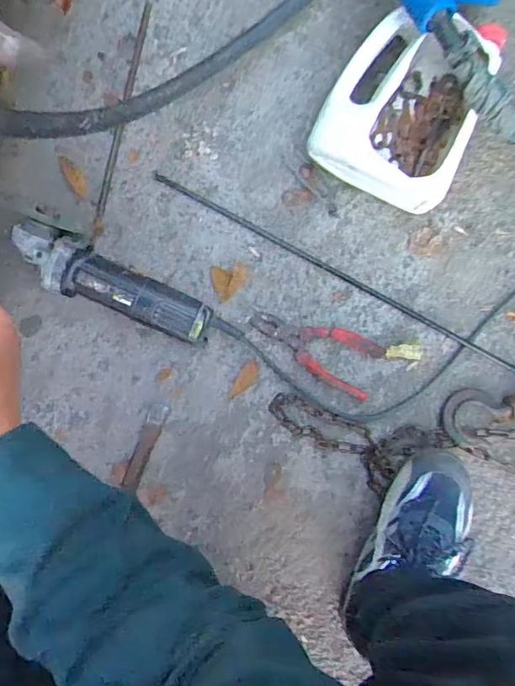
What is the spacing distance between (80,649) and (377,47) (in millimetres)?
677

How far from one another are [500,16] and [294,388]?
563 millimetres

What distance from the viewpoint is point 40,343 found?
671mm

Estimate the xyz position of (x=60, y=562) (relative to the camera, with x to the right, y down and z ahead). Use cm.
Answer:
(-12.1, 13.4, 30.2)

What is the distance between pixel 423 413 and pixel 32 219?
0.558 m

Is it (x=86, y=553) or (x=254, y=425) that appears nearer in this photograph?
(x=86, y=553)

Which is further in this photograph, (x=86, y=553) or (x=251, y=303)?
(x=251, y=303)

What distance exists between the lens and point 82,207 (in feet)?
2.168

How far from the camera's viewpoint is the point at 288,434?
667 millimetres

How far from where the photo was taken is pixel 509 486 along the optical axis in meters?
0.674

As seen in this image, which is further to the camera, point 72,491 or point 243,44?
point 243,44

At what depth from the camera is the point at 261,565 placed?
2.207ft

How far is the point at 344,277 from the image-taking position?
0.670m

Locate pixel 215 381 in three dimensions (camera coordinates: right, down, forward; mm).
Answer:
(-57, 52, 669)

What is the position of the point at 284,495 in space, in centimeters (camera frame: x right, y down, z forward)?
(3.6, 20.6, 66.9)

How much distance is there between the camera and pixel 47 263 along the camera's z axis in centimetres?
59.5

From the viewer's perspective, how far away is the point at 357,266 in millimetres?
672

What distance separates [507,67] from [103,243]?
1.949ft

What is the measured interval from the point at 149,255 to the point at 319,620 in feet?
1.791

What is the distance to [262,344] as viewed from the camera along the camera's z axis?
0.663m

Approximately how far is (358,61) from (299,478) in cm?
53.6
